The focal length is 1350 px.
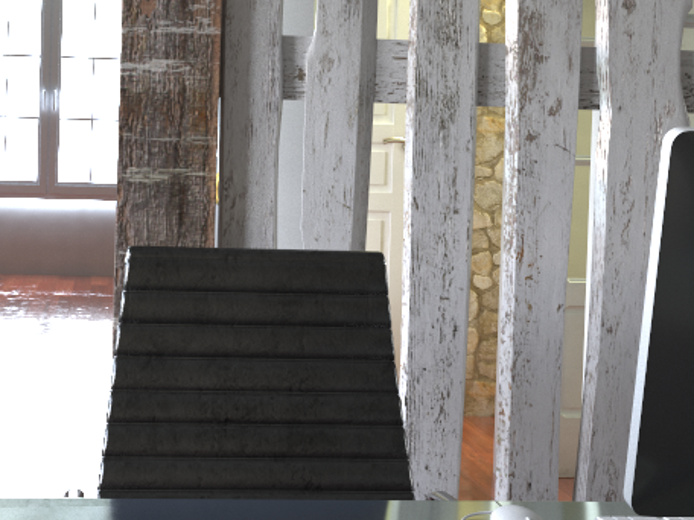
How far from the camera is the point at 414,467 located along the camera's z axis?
2566mm

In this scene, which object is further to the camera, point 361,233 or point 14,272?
point 14,272

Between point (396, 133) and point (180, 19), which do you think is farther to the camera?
point (396, 133)

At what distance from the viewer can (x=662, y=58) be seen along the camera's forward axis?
2588 mm

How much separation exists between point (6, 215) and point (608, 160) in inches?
391

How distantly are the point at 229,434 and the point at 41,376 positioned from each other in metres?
4.87

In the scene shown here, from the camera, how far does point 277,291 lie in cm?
215

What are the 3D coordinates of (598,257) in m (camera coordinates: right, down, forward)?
(0.47, -0.01, 2.60)

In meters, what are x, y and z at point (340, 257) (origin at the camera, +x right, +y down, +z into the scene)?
(-0.01, 0.00, 2.17)

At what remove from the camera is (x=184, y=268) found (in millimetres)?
2120

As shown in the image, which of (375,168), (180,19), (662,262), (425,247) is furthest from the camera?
(375,168)

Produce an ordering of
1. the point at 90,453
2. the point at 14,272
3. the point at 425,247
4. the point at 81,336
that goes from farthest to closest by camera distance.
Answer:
the point at 14,272, the point at 81,336, the point at 90,453, the point at 425,247

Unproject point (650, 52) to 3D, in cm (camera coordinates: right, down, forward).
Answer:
(57, -39, 258)

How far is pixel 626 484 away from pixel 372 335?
0.73 metres

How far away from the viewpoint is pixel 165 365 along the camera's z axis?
6.91 feet

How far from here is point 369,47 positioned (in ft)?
8.18

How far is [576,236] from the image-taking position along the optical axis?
325 inches

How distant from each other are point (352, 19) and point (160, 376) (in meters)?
0.79

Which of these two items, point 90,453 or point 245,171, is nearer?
point 245,171

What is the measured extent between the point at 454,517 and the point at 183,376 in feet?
1.87

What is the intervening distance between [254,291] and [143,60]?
1.68 ft

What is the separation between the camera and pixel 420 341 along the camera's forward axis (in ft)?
8.36

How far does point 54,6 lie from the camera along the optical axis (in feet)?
38.2
